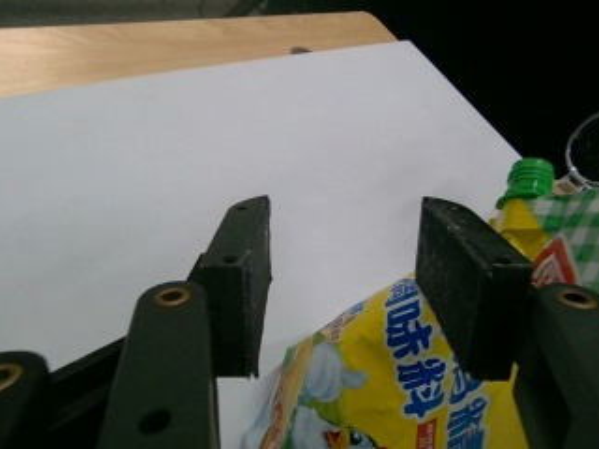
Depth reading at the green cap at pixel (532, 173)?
About 16.2 cm

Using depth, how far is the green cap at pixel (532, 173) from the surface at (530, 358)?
About 11.4 cm

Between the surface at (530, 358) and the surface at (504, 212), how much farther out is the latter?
About 8.9 cm

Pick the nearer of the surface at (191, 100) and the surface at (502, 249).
The surface at (502, 249)

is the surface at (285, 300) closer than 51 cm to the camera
Yes

